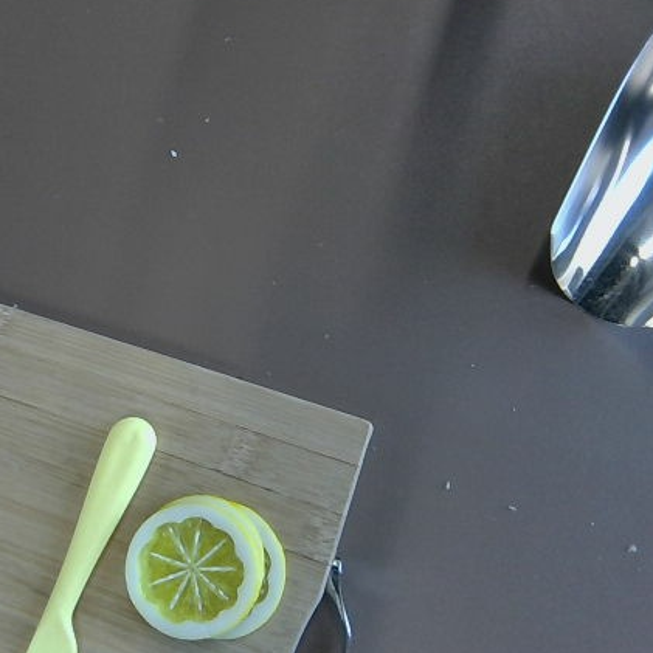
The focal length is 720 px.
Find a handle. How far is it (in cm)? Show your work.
Position in the image: (127, 450)
Edge pixels: (62, 615), (140, 419)
Span in the image = √((140 - 62)² + (615 - 419)²) = 211 px
Actual span ≈ 9.5 cm
Distance = focal length × actual span / span in the image = 720 × 9.5 / 211 = 32.4 cm
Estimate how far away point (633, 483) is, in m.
0.315
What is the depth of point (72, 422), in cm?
33.9
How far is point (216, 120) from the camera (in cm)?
36.0
